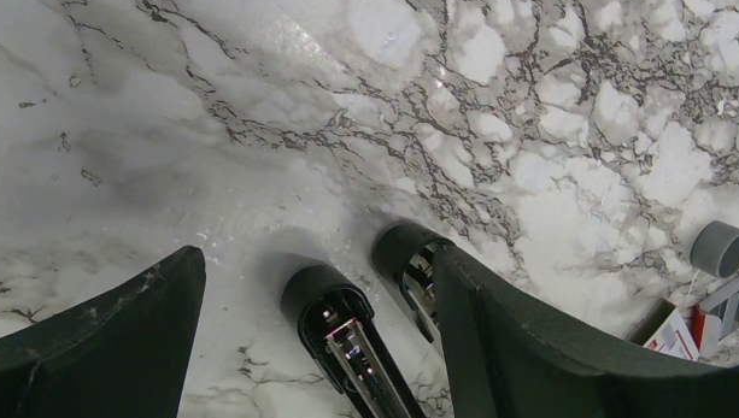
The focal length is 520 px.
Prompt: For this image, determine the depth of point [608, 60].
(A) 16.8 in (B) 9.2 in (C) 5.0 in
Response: B

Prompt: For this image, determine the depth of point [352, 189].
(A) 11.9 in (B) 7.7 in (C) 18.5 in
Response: B

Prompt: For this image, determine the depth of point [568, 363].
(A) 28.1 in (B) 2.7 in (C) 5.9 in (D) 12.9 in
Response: B

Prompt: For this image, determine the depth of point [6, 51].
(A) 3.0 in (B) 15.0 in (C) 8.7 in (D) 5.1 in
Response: D

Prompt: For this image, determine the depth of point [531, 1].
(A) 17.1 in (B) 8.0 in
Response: B

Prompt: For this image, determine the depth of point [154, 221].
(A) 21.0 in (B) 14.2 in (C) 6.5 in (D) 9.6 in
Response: C

